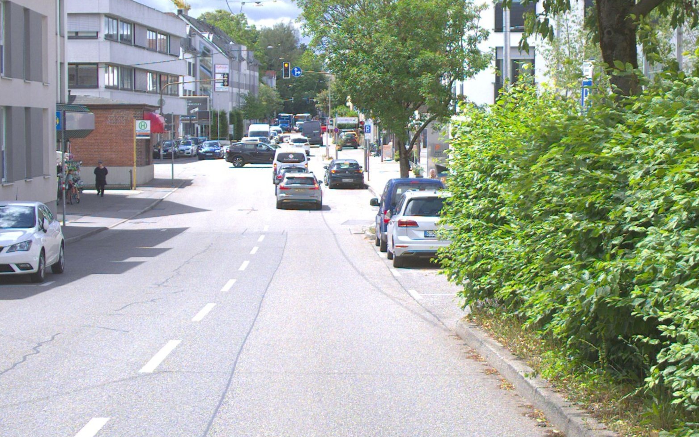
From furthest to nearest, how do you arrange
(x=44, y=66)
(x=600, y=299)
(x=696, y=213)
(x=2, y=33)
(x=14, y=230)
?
(x=44, y=66) → (x=2, y=33) → (x=14, y=230) → (x=600, y=299) → (x=696, y=213)

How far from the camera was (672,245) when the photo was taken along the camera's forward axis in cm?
716

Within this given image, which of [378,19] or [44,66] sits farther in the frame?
[44,66]

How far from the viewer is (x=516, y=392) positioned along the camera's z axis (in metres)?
11.9

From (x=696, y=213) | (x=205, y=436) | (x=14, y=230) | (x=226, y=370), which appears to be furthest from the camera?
(x=14, y=230)

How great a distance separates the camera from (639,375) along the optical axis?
408 inches

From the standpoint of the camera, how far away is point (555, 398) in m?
10.6

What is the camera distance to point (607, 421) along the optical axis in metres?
9.41

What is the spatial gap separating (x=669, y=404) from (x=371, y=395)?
139 inches

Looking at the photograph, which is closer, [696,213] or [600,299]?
[696,213]

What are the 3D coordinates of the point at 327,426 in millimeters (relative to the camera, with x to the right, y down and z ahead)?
(-146, 1368, 10111)

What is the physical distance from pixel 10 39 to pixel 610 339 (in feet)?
107

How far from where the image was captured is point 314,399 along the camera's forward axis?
37.4 ft

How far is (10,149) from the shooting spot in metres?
41.0

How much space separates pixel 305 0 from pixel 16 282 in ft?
70.6

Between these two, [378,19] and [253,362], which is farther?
[378,19]

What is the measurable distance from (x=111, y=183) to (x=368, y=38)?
28.8 meters

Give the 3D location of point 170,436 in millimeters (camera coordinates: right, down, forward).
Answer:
(-1113, 1351, 9533)

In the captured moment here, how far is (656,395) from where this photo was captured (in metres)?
8.83

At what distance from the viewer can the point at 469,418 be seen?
10.5 metres

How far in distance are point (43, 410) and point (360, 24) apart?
112ft

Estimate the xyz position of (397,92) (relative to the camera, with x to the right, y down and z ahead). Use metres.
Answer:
(1.35, -3.54, 43.31)

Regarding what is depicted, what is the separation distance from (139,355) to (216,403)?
3.28 m
